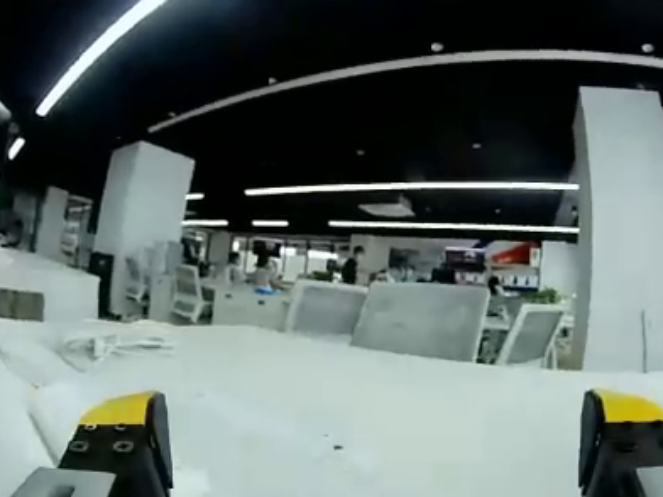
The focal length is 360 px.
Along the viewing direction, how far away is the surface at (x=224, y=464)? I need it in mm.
About 269mm from the camera.
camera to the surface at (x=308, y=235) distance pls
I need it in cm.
Depth: 485.8cm.
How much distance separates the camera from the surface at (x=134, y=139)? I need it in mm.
I'd estimate 4376mm.
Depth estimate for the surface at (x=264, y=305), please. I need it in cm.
Estimated at 279.7cm.
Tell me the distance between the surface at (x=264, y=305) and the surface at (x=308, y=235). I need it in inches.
85.2in or so.
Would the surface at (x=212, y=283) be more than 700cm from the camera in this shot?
No.
